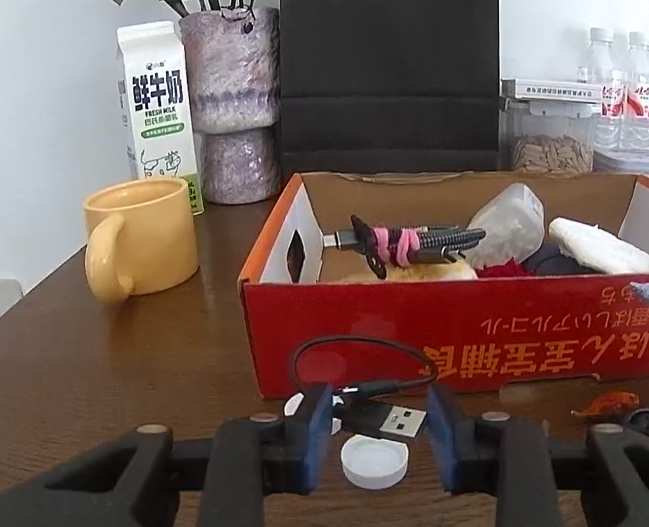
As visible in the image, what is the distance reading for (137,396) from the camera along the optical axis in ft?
0.939

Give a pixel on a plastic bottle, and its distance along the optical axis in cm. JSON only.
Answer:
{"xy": [510, 221], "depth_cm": 36.5}

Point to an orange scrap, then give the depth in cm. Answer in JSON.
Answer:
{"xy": [607, 402], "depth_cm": 23.0}

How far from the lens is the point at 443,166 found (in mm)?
588

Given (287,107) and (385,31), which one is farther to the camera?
(287,107)

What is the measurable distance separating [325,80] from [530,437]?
0.542 m

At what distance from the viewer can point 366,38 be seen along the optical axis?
21.64 inches

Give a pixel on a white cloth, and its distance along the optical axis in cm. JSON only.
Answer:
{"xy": [593, 242], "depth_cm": 29.4}

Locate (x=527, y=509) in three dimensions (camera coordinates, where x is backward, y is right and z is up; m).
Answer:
(-0.065, 0.029, -0.036)

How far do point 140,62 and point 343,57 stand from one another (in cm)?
22.9

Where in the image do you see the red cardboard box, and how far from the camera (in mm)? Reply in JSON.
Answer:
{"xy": [524, 353], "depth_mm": 252}

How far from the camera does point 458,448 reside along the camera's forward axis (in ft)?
0.316

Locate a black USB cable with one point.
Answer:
(388, 419)

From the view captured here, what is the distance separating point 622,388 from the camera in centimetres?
25.0

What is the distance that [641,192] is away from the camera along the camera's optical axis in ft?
1.362

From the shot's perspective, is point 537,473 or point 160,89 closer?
point 537,473

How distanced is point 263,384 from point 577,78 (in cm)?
59.6

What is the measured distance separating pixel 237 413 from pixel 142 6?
0.635m

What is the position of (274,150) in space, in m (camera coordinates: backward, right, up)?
(-0.638, -0.063, 0.141)

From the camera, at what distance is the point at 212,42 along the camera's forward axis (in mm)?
551

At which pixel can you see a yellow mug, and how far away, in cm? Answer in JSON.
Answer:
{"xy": [142, 242], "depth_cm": 39.5}

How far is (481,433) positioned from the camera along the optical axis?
9.8cm

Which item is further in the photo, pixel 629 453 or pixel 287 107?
pixel 287 107
